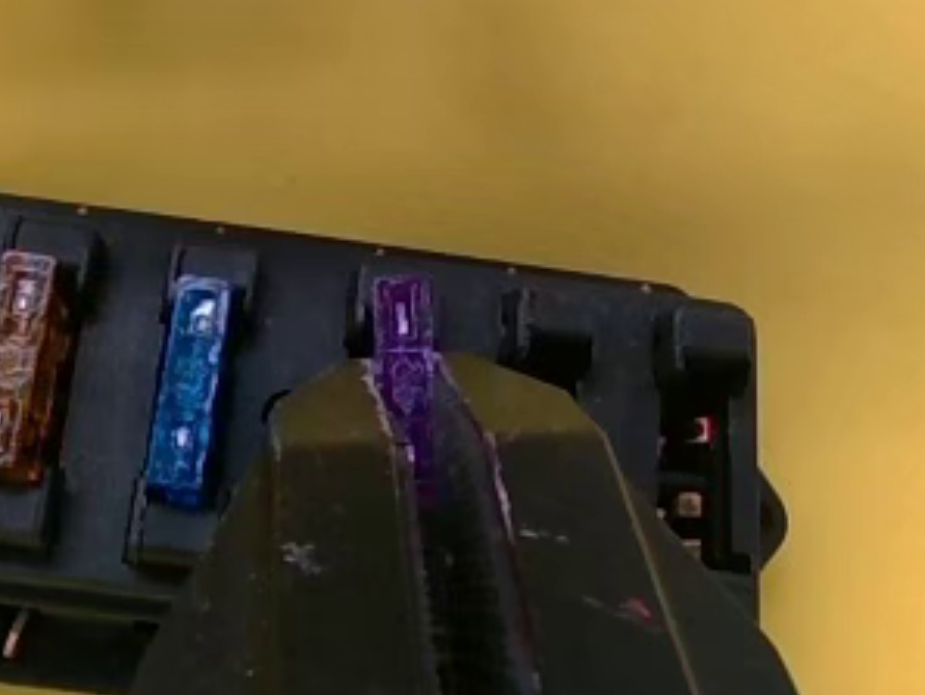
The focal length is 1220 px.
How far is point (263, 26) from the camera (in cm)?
15.7
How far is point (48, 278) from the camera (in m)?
0.114
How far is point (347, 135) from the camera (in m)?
0.153
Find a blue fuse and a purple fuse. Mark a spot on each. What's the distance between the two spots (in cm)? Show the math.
Blue fuse: pixel (203, 303), depth ≈ 11.4 cm
Purple fuse: pixel (403, 297), depth ≈ 11.3 cm
Difference across the image ≈ 1.9 cm
Depth difference = 11.4 - 11.3 = 0.1 cm
Distance = √(difference across the image² + depth difference²) = √(1.9² + 0.1²) = 1.9 cm
